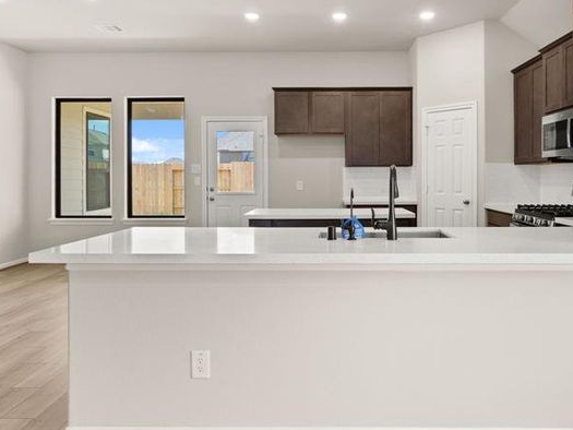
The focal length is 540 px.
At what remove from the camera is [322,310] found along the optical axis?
2429 millimetres

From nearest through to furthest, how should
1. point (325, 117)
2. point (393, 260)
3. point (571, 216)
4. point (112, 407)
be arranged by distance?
point (393, 260) → point (112, 407) → point (571, 216) → point (325, 117)

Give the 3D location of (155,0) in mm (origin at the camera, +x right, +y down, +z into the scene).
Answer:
(-1243, -2056, 5099)

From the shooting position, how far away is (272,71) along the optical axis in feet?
23.2

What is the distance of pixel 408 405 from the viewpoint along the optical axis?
2417mm

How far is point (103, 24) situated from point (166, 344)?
460 cm

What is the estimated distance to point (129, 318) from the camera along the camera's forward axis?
251 centimetres

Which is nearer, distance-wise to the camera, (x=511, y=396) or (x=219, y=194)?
(x=511, y=396)

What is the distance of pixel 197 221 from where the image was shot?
7318 millimetres

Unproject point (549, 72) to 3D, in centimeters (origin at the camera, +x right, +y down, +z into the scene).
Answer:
(240, -130, 465)

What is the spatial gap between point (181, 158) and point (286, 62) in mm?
1923

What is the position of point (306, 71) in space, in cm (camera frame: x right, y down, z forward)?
(27, -192, 703)

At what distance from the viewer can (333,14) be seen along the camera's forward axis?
17.8 feet

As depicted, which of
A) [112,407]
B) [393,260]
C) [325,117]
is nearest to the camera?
[393,260]

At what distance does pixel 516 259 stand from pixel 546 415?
82cm

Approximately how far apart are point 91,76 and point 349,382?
6.27 metres

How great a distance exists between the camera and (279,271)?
242cm

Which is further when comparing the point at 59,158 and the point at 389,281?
the point at 59,158

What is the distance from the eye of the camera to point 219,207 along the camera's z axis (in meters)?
7.24

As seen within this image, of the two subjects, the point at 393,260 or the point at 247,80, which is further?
the point at 247,80

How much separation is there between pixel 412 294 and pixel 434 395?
1.52ft

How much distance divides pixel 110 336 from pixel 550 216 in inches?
130

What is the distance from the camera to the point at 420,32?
606cm
